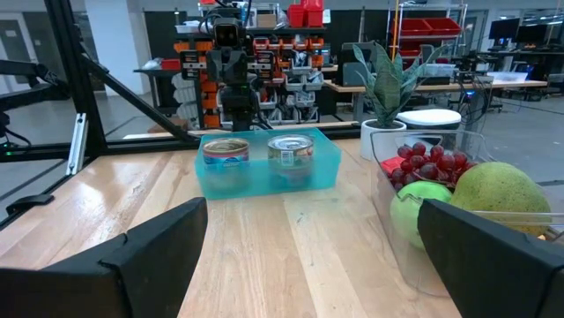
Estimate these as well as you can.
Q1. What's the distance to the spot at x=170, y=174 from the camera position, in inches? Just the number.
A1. 22.8

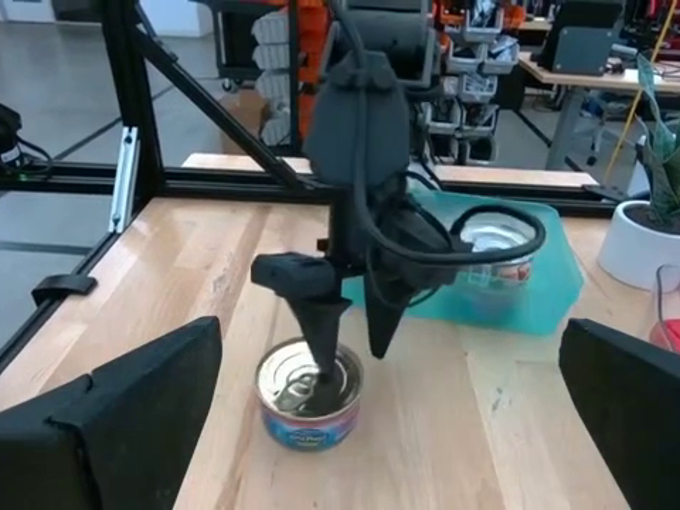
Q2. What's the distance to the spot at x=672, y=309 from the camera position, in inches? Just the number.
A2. 19.5

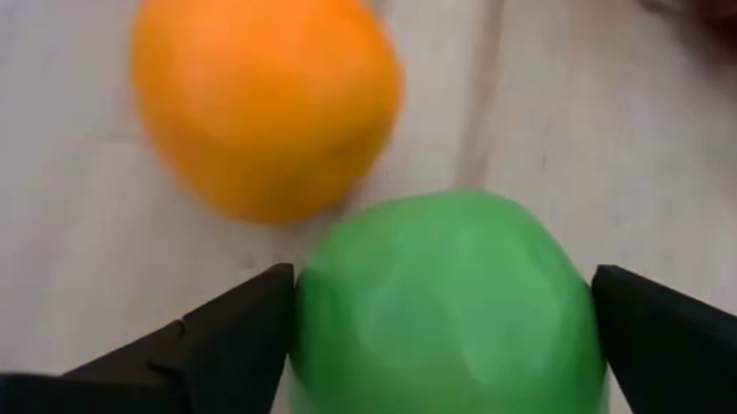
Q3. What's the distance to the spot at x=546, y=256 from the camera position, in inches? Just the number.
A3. 3.4

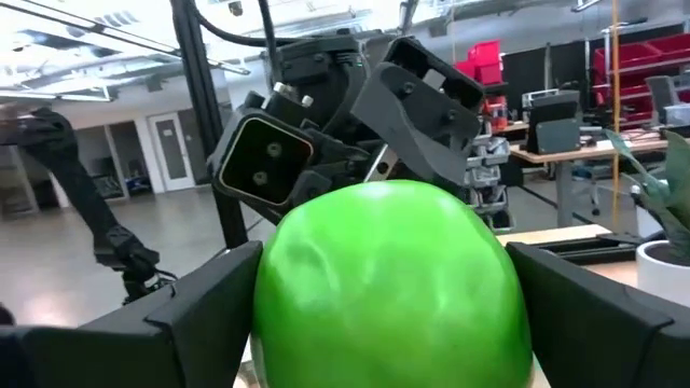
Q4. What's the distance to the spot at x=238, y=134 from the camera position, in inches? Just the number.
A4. 7.2

